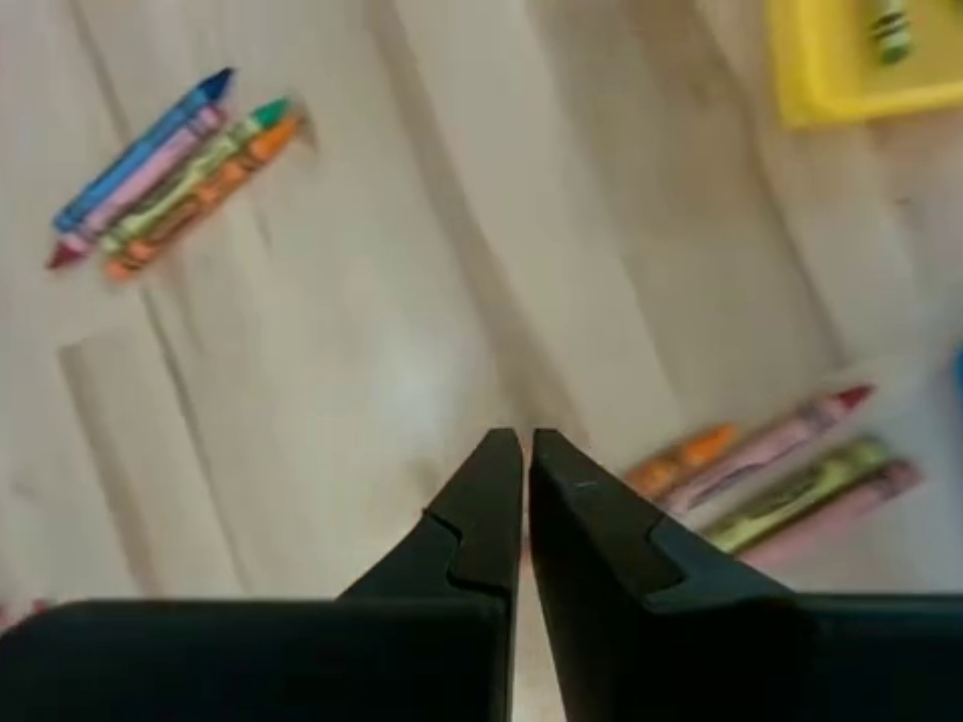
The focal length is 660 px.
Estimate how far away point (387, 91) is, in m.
0.241
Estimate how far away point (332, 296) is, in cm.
24.3
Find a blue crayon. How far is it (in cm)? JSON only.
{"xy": [206, 95], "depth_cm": 24.4}
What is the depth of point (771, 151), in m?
0.222
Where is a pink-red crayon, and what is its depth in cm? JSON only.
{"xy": [827, 411], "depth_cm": 21.5}
